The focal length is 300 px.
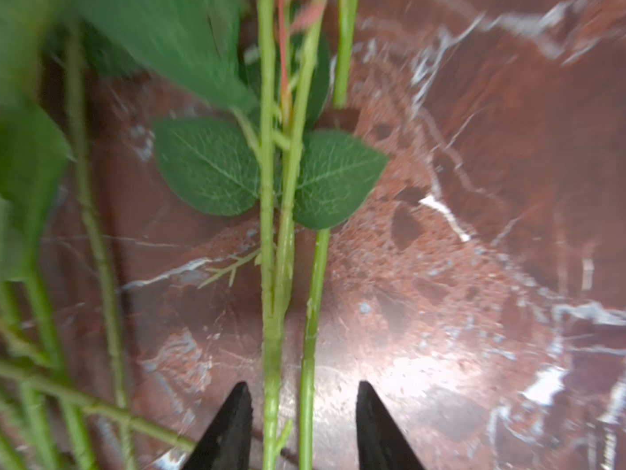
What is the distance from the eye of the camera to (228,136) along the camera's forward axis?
99 millimetres

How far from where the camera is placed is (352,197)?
101 mm

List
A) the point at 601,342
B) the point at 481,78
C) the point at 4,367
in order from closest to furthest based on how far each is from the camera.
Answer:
the point at 4,367, the point at 481,78, the point at 601,342

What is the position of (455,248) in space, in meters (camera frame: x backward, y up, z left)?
(-0.131, -0.005, -0.061)

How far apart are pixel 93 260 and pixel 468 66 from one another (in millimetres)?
168

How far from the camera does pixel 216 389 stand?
126mm

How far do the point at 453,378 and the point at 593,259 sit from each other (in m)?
0.08

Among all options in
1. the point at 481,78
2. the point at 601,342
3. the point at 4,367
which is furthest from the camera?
the point at 601,342

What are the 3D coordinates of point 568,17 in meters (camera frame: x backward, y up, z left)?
(-0.125, 0.084, -0.106)

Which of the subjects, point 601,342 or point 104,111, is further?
point 601,342

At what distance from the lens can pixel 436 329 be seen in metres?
0.13

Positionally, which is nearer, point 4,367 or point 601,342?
point 4,367

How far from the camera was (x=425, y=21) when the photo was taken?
11.9 centimetres

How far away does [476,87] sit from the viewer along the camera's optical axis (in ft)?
0.41

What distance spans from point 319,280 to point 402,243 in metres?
0.04

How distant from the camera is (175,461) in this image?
0.13m

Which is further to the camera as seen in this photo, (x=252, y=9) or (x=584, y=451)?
(x=584, y=451)

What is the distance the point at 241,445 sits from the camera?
80 mm

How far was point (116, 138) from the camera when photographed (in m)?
0.11

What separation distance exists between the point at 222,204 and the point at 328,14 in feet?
0.26

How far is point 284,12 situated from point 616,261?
0.17 m

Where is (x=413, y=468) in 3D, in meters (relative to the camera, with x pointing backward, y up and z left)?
(-0.063, -0.045, -0.021)

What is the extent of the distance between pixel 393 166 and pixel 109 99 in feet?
0.37
